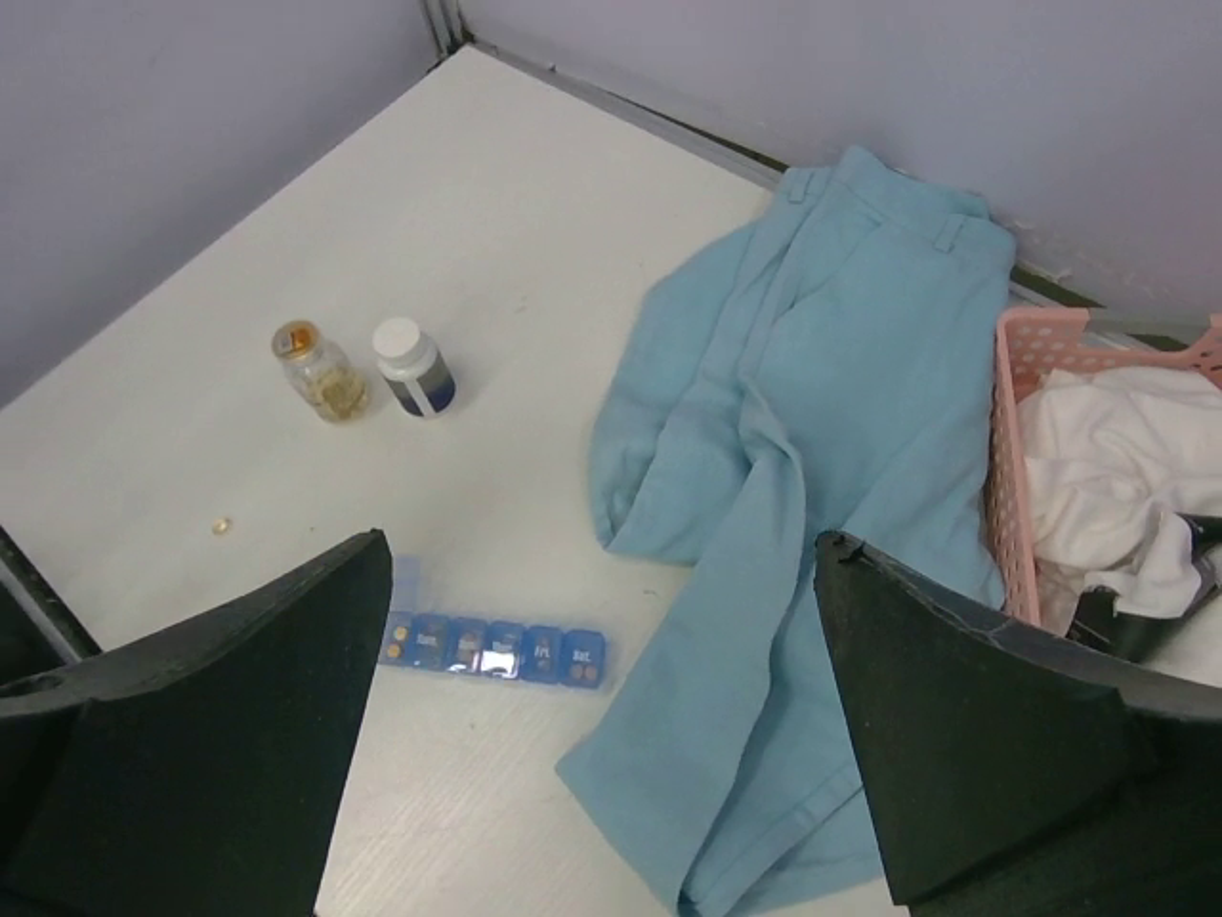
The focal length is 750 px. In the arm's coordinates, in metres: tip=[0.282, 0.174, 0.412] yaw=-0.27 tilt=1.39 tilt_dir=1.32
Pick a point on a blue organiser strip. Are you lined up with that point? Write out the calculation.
Blue organiser strip: pixel (506, 650)
Going straight down, the gripper lands at: (661, 763)
Error right in the picture ≈ -0.107 m
Error up in the picture ≈ 0.077 m
Picture right, in the arm's axes = (cos(yaw), sin(yaw)) = (cos(-0.27), sin(-0.27)) = (0.964, -0.267)
Picture up, in the arm's axes = (-sin(yaw), cos(yaw)) = (0.267, 0.964)
Move = error right · picture right + error up · picture up = -0.107 · (0.964, -0.267) + 0.077 · (0.267, 0.964) = (-0.083, 0.103) m
New position = tip + move = (0.282, 0.174) + (-0.083, 0.103) = (0.199, 0.277) m
Distance to move = √((-0.083)² + 0.103²) = 0.132 m
Lined up (within 0.02 m)? 0.132 ≥ 0.02, so no
